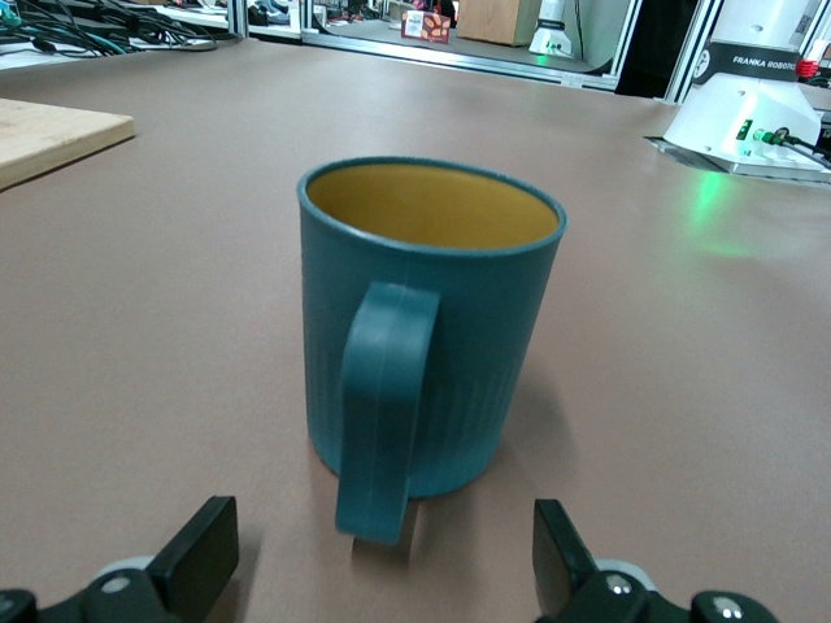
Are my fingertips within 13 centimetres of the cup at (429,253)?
yes

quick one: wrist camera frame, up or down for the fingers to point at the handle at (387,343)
up

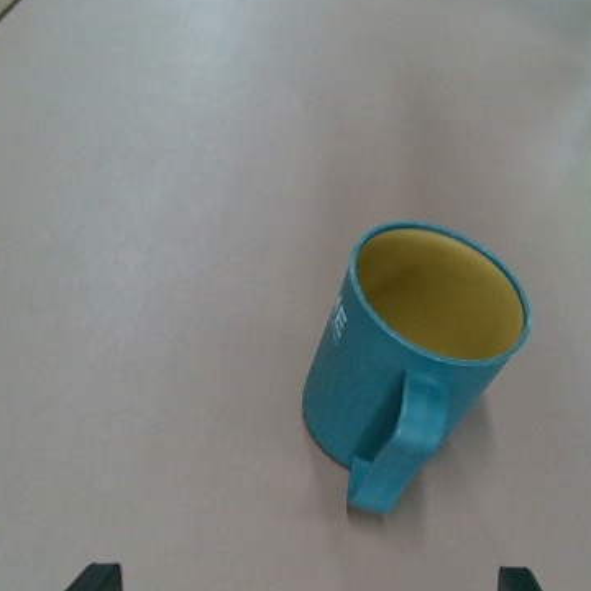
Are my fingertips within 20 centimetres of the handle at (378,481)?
yes

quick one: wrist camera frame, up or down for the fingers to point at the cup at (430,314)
up

